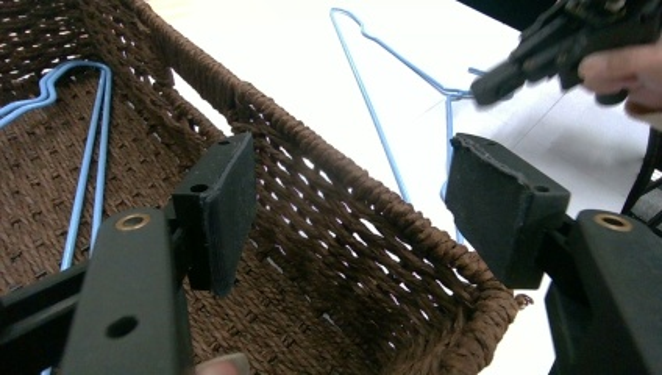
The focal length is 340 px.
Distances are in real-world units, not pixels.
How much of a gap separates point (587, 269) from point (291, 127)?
11.8 centimetres

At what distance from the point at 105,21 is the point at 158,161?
4.41 inches

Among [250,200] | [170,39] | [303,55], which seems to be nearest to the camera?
[250,200]

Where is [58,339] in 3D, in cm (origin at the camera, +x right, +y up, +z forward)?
(-5.2, -2.9, 6.4)

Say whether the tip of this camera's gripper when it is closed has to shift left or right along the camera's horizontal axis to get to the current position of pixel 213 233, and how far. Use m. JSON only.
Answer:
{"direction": "left", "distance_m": 0.032}

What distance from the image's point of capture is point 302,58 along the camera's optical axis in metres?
0.39

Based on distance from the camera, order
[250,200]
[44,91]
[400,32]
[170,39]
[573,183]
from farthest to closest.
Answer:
[400,32] > [573,183] > [44,91] > [170,39] > [250,200]

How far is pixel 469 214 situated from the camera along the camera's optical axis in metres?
0.10

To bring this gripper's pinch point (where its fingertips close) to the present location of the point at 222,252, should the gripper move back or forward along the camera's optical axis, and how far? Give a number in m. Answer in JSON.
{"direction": "back", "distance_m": 0.026}

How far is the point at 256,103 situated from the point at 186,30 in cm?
30.3

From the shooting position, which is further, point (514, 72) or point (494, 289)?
point (514, 72)

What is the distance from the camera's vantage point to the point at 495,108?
388mm

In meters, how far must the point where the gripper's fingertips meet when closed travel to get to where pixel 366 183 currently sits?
0.03

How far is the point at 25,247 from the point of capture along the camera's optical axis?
0.21 m

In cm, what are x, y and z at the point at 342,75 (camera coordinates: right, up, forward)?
(1.3, 12.7, 38.4)

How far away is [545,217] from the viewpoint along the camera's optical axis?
0.08 meters

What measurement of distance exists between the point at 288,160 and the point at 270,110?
0.03 metres

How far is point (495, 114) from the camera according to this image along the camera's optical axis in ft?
1.25

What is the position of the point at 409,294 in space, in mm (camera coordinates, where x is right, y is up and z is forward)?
(33, -45, 142)

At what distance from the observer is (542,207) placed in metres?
0.08

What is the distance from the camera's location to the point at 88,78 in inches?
12.17

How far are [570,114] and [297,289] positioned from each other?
1.277 feet

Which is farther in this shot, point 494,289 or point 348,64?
point 348,64

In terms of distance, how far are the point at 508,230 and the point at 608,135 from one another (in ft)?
1.36

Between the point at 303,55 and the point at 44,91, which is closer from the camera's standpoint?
the point at 44,91

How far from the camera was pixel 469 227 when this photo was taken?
0.335 ft

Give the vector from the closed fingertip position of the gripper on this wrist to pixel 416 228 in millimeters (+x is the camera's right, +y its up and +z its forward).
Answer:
(26, -20, 16)
